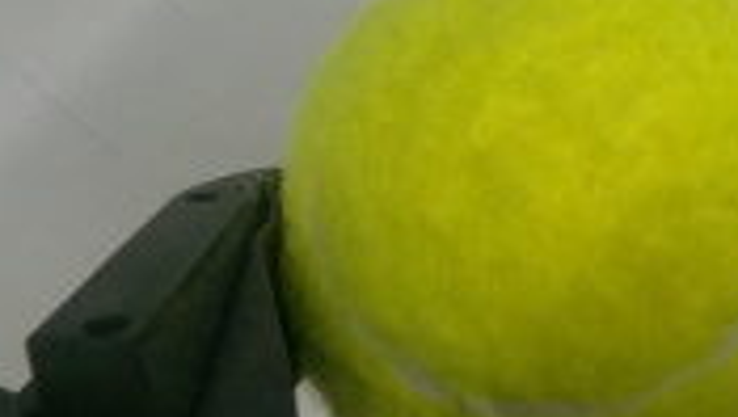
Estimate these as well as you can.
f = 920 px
In this picture, how far from the camera is the yellow tennis ball near column 600, row 208 in mm? 64
Pixel column 48, row 44: more than 300 mm from the lens or not? no
i need the depth for pixel column 512, row 90
Report lengths in mm. 67
Less than 100 mm between the lens and pixel column 571, row 259? yes
Compute the depth difference, pixel column 166, row 48 minus pixel column 537, row 111. Report lengths in mm. 123
Give me the depth of pixel column 529, row 225. Report lengths in mm. 65
Compute the depth of pixel column 584, row 90 in camera coordinates. Report lengths in mm. 65
Tell me how far it is between pixel column 166, row 48 and pixel column 571, row 259. Report lengths in mm. 140
